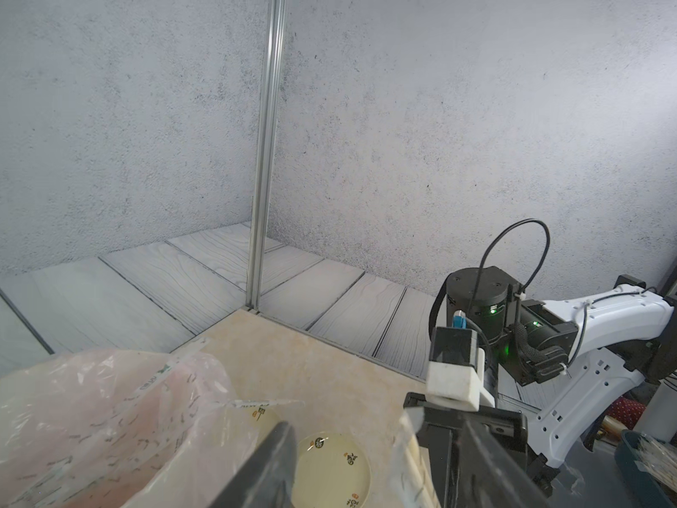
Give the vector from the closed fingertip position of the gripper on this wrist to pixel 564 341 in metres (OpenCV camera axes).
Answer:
(0.246, 0.037, 0.198)

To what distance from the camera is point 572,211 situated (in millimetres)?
575

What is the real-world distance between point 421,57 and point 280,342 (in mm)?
729

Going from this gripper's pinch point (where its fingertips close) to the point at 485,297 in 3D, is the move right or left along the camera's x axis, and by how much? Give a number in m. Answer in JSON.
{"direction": "right", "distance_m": 0.121}

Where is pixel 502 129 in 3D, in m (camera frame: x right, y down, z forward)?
(0.357, -0.250, 0.589)

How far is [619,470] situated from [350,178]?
2.933ft

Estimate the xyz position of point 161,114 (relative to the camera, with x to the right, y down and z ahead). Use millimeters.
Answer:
(-295, -219, 530)

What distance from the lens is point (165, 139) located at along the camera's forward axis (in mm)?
548

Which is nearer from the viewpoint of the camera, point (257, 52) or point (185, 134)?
point (185, 134)

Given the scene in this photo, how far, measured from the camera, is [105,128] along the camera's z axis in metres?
0.47

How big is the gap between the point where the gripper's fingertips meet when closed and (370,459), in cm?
53.9

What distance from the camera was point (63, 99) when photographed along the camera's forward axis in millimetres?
416

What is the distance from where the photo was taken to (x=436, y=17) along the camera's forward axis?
0.59m

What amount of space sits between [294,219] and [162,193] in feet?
1.08

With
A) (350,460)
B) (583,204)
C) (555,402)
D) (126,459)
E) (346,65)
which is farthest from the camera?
(346,65)

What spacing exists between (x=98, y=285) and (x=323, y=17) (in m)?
0.67

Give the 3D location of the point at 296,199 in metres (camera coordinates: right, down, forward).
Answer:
(-0.111, -0.138, 0.814)

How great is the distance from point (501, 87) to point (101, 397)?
79.0 centimetres

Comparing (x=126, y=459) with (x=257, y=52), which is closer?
(x=126, y=459)

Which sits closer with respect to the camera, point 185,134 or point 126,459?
point 126,459

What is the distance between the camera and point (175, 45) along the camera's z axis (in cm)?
51.8

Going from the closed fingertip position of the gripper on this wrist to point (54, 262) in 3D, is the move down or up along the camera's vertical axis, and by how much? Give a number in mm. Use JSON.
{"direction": "up", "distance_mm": 43}

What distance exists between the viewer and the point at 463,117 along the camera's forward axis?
61.2 cm

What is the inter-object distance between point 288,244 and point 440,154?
47.7 centimetres

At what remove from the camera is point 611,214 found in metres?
0.55

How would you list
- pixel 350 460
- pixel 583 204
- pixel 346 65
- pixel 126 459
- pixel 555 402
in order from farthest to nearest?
pixel 346 65, pixel 583 204, pixel 350 460, pixel 555 402, pixel 126 459

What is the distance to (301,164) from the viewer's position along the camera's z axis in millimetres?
780
